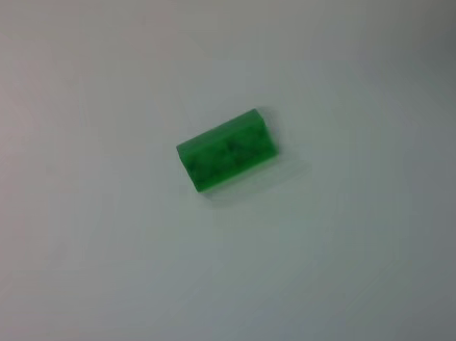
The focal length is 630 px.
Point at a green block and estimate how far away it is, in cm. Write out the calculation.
Position in the image: (231, 149)
Opposite edges: (187, 170), (267, 131)
Span in the image = √((267 − 187)² + (170 − 131)²) = 89 px
Actual span ≈ 3.1 cm
Distance = focal length × actual span / span in the image = 630 × 3.1 / 89 = 21.9 cm
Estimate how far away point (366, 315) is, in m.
0.205
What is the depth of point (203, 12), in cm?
24.3
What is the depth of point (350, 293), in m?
0.207
